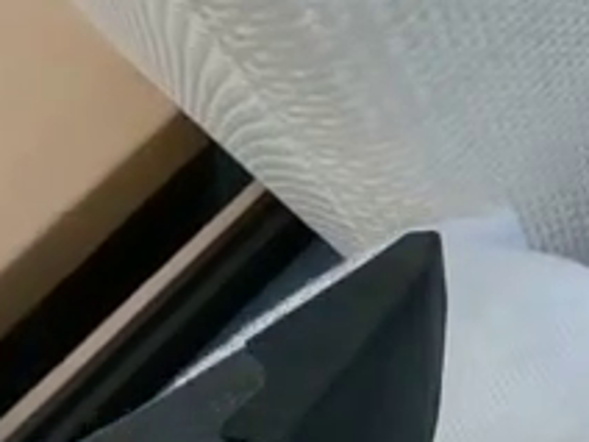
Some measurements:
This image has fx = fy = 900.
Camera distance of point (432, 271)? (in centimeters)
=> Looks like 9.9 centimeters.
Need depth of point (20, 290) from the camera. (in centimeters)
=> Depth: 37.2 centimeters.
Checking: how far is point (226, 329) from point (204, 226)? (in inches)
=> Roughly 2.0 inches in a straight line.
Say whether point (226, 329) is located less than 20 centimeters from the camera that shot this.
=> no
